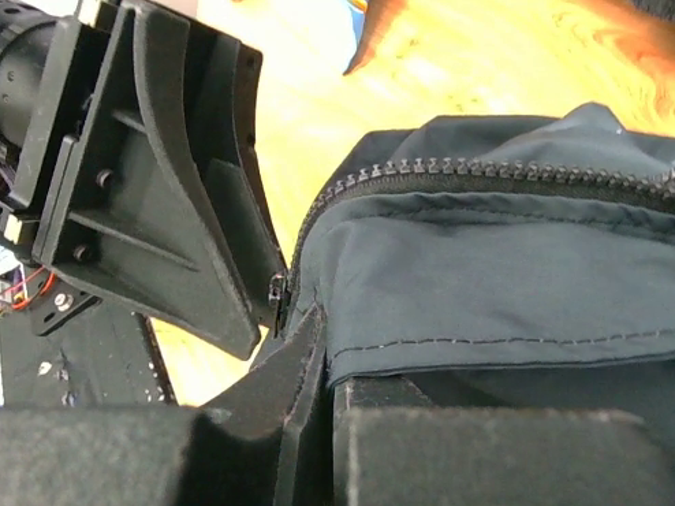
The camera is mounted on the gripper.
Q1. Need depth of the spot at 447,44 from the camera. No need to be exact. Don't use digits.
A1. sixteen inches

Q2. Need depth of the spot at 414,6 from the camera. No need to be exact. Don't use digits.
A2. eighteen inches

Q3. Need depth of the spot at 55,397 from the camera. No need to be exact. Don't use digits.
A3. fifteen inches

Q4. Need depth of the spot at 349,69 from the camera. No need to be exact. Don't use digits.
A4. eighteen inches

Q5. Need depth of the spot at 45,159 from the camera. No need to be exact. Don't use digits.
A5. seven inches

